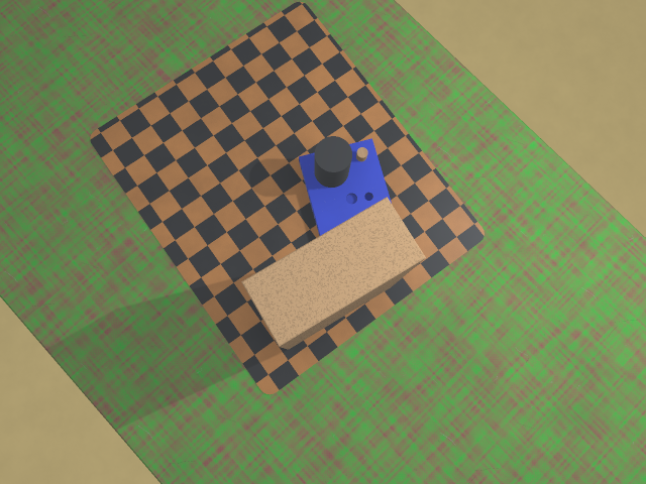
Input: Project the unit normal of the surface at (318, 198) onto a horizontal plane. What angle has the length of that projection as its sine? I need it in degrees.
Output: 0 degrees
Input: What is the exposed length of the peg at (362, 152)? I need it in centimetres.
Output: 1.4cm
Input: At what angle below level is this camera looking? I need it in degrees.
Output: 79 degrees
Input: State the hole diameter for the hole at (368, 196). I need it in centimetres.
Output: 1.0cm
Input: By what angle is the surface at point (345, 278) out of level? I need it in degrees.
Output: 0 degrees
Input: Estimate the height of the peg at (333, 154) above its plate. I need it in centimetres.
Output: 5.8cm
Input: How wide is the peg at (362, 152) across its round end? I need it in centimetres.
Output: 1.3cm
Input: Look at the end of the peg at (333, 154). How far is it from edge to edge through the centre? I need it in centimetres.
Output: 4.0cm
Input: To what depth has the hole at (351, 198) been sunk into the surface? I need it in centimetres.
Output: 0.5cm
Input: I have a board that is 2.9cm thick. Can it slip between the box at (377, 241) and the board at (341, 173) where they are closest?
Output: Nope
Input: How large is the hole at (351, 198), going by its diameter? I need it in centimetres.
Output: 1.3cm
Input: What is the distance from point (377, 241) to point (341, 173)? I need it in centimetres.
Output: 18.3cm
